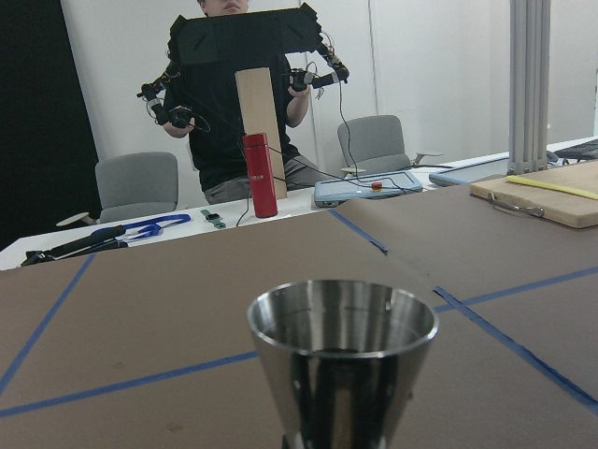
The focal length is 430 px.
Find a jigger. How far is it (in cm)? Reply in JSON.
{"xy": [341, 345], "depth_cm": 18.5}
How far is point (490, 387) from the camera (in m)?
0.293
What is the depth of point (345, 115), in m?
2.706
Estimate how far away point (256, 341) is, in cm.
15.9
